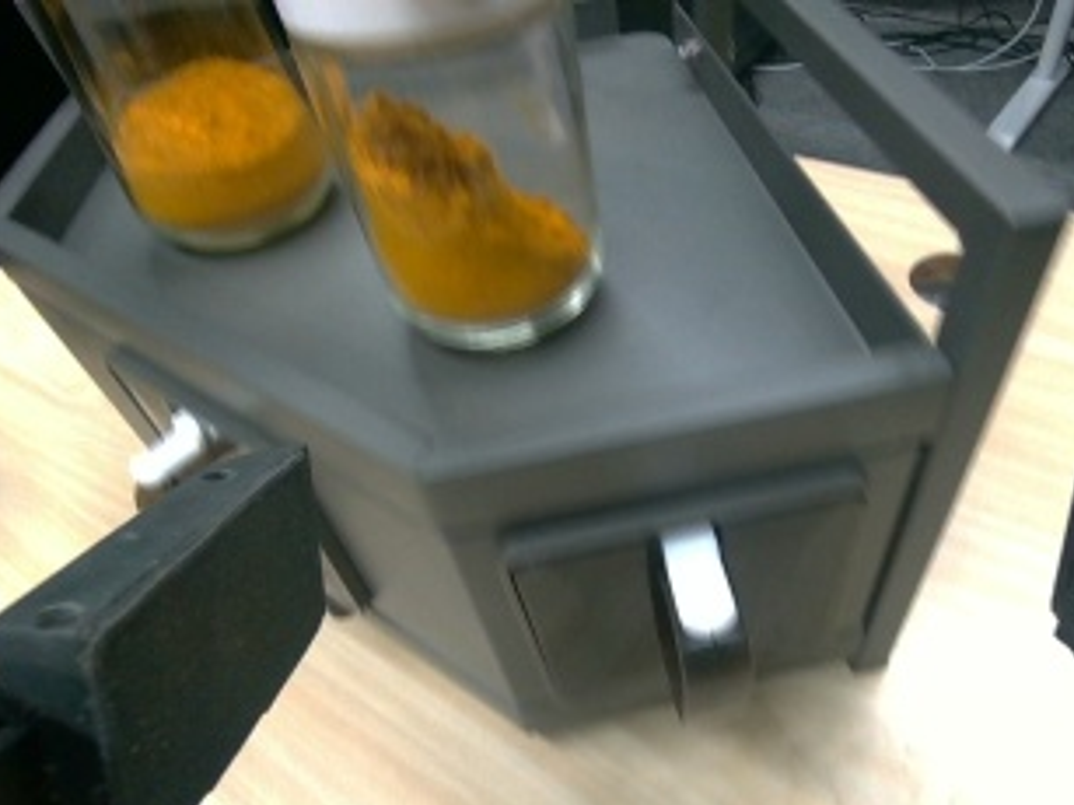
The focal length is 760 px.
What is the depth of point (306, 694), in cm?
27.1
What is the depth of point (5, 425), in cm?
38.5
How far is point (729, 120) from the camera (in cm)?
29.2
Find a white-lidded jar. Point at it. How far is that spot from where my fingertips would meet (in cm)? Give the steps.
Where the fingertips would meet: pixel (674, 464), depth ≈ 11.2 cm
White-lidded jar: pixel (442, 78), depth ≈ 16.3 cm
Forward = object depth - fingertip depth = 16.3 - 11.2 = 5.1 cm
Right of the fingertips ≈ -4.6 cm
Down from the fingertips ≈ -8.0 cm
Straight-line distance = sqrt(forward^2 + right^2 + down^2) = sqrt(5.1^2 + (-4.6)^2 + (-8.0)^2) = 10.5 cm
